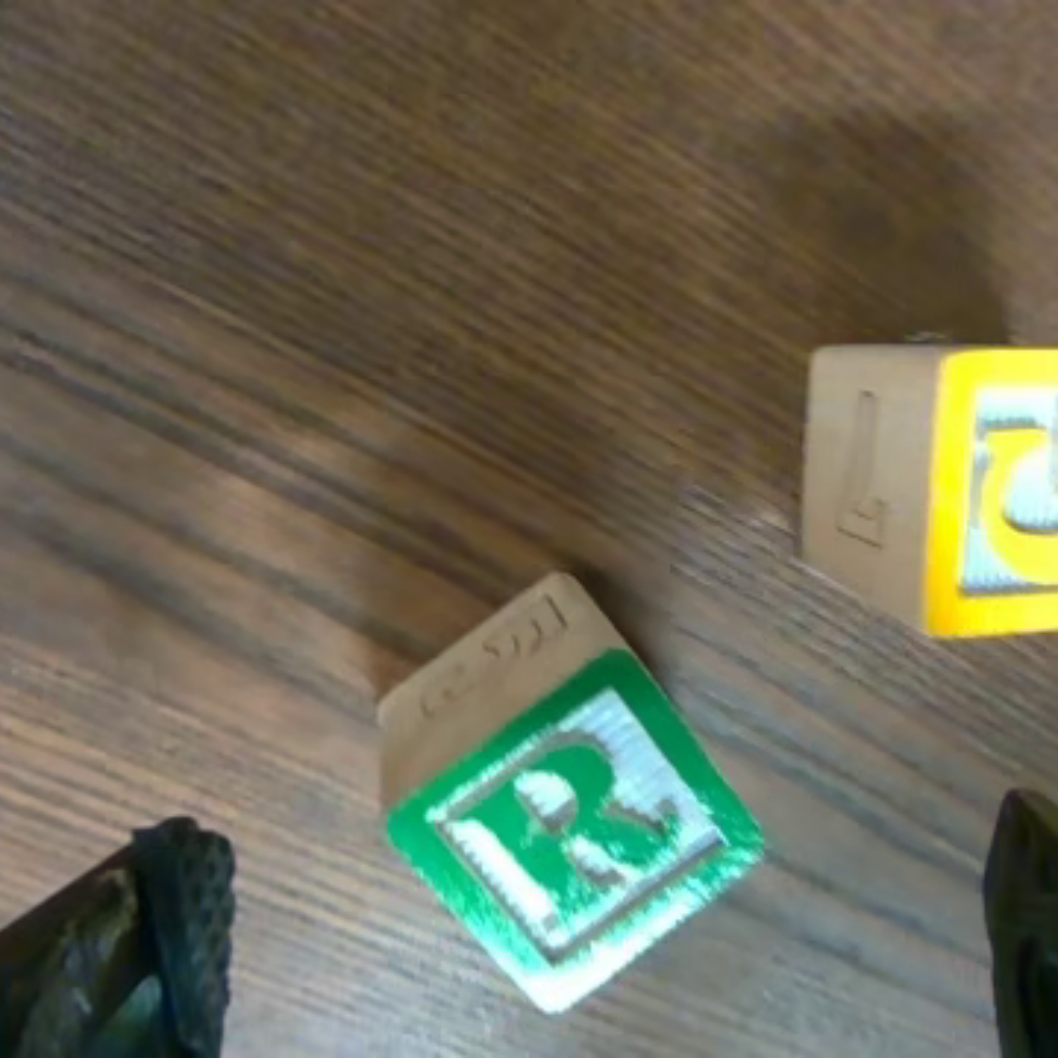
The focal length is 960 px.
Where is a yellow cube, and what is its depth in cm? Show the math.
Location: (991, 454)
Endpoints: (995, 634), (1000, 349)
Apparent span = sqrt((1000 - 995)^2 + (634 - 349)^2) = 285 px
Real span: about 3.1 cm
Depth = focal length * real span / apparent span = 960 * 3.1 / 285 = 10.4 cm
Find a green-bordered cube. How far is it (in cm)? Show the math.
Location: (580, 833)
Endpoints: (433, 886), (671, 708)
Apparent span = sqrt((671 - 433)^2 + (886 - 708)^2) = 297 px
Real span: about 3.0 cm
Depth = focal length * real span / apparent span = 960 * 3.0 / 297 = 9.7 cm
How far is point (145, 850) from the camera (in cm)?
8.2
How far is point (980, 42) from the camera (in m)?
0.124
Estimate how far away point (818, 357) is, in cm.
12.5
